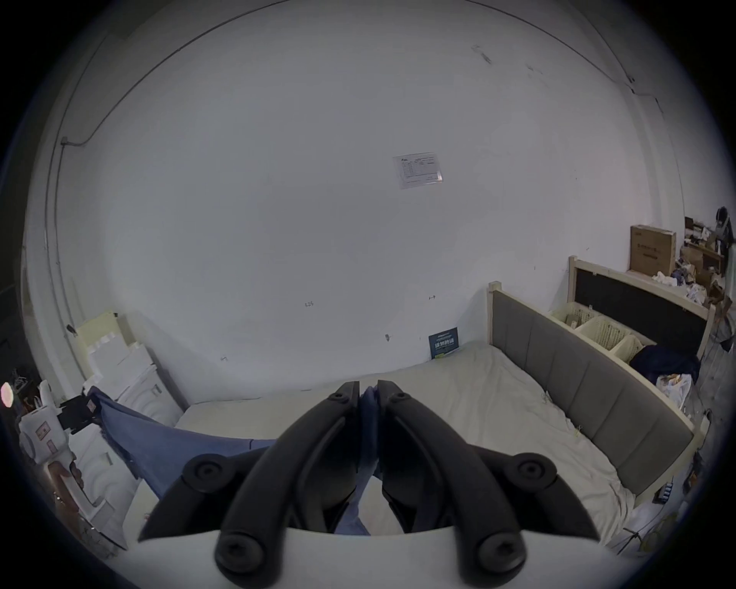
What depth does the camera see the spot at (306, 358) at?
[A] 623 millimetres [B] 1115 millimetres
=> [B] 1115 millimetres
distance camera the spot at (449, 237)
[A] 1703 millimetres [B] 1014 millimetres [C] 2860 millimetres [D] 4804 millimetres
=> [B] 1014 millimetres
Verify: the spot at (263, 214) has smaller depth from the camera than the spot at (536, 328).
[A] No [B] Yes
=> [A] No
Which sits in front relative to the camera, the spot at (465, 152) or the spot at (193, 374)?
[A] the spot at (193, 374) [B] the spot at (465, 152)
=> [B] the spot at (465, 152)
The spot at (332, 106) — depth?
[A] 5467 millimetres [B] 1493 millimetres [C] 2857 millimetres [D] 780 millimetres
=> [D] 780 millimetres
